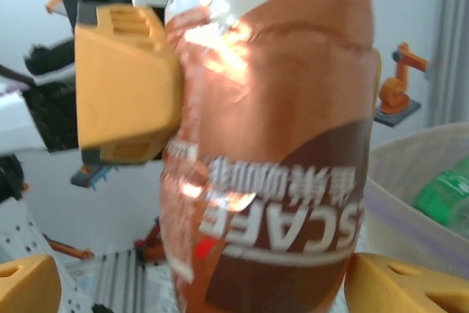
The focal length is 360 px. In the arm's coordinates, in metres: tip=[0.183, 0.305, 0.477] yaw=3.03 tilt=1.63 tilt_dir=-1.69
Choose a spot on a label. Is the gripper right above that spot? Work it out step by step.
Label: pixel (271, 153)
Spot straight below the gripper: (202, 272)
Gap right in the picture ≈ 0.019 m
Gap up in the picture ≈ -0.009 m (as if seen from straight overhead; perspective puts the point's pixel above the landing spot)
Picture right, in the arm's axes = (cos(yaw), sin(yaw)) = (cos(3.03), sin(3.03)) = (-0.994, 0.111)
Picture up, in the arm's axes = (-sin(yaw), cos(yaw)) = (-0.111, -0.994)
Move = gap right × picture right + gap up × picture up = 0.019 × (-0.994, 0.111) + (-0.009) × (-0.111, -0.994) = (-0.018, 0.011) m
New position = tip + move = (0.183, 0.305) + (-0.018, 0.011) = (0.165, 0.316) m
Distance to move = √((-0.018)² + 0.011²) = 0.021 m
Lined up (within 0.02 m)? 0.021 ≥ 0.02, so no
